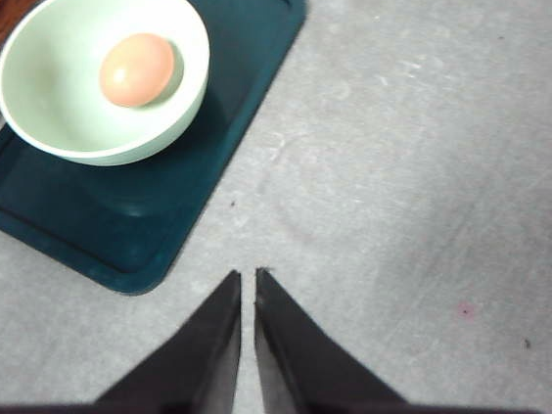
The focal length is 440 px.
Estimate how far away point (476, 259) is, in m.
0.28
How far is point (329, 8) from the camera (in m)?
0.36
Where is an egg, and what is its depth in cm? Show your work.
Location: (137, 67)
Edges: (100, 69), (173, 69)
Size in the image = 173 - 100 = 73 px
True size ≈ 5.4 cm
Depth = focal length * true size / size in the image = 440 * 5.4 / 73 = 32.5 cm
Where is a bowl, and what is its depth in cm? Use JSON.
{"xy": [53, 103], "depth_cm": 31.4}
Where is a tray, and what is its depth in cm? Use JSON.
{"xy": [115, 223], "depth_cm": 30.1}
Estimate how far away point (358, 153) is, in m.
0.31
